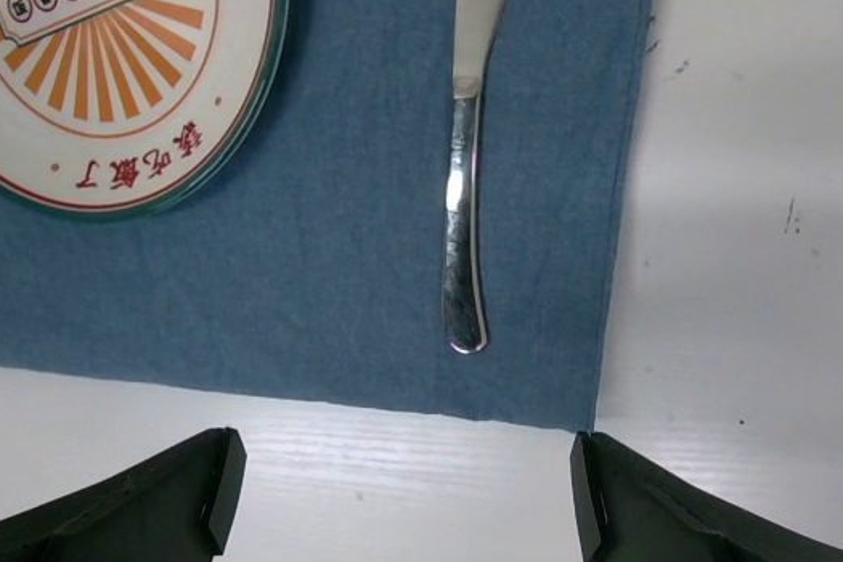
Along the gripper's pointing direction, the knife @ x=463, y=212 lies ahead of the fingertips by 14 cm.
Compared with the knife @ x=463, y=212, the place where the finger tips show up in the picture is lower.
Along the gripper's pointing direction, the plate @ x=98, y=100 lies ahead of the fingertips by 19 cm.
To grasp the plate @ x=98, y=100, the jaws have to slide left.
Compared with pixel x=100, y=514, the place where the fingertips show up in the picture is higher.
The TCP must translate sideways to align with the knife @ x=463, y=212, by 2 cm to the right.
